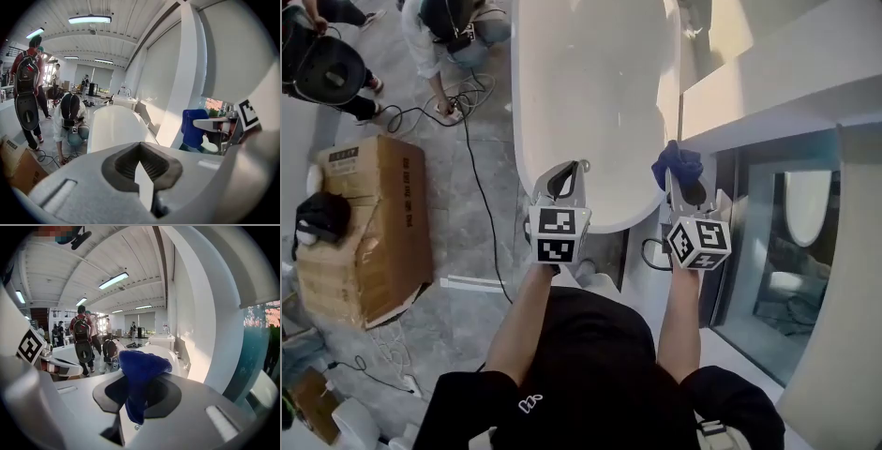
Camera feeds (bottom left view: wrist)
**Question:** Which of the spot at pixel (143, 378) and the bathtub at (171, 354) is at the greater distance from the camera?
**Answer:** bathtub at (171, 354)

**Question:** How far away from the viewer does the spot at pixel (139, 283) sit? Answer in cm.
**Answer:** 210.2

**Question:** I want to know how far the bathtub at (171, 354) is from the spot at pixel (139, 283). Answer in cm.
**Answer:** 266.0

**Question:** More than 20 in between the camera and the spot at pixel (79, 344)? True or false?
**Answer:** True.

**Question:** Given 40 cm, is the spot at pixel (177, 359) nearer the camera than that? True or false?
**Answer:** False.

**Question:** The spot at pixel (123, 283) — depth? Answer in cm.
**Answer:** 214.3

